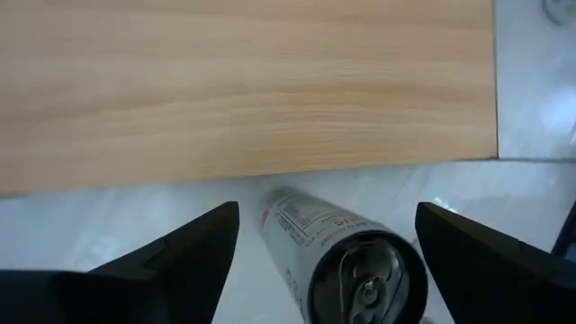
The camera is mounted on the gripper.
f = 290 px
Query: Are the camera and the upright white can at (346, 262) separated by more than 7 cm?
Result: yes
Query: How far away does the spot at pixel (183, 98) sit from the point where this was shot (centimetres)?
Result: approximately 20.5 cm
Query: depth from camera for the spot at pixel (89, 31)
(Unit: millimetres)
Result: approximately 192 mm
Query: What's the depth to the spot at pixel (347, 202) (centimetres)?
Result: approximately 28.3 cm
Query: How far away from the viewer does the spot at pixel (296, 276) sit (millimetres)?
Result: approximately 130 mm
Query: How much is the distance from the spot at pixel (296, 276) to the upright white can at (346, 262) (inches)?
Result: approximately 1.0 in
